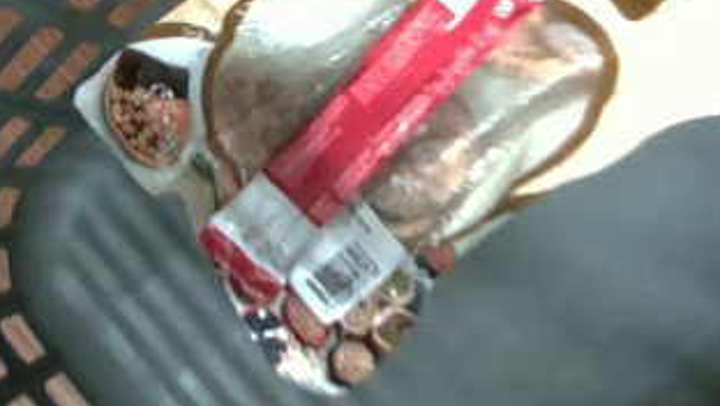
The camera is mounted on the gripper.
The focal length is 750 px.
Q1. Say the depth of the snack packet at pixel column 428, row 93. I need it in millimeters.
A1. 251 millimeters, roughly.

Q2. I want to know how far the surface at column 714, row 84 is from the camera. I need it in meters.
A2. Roughly 0.260 meters.

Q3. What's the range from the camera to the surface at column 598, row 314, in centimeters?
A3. About 28.0 centimeters.

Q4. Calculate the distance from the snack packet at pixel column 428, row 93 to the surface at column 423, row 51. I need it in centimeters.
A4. 1.4 centimeters

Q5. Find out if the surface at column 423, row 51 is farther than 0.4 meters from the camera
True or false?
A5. false

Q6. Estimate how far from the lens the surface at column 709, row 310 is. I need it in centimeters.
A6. It's roughly 27.3 centimeters from the lens.

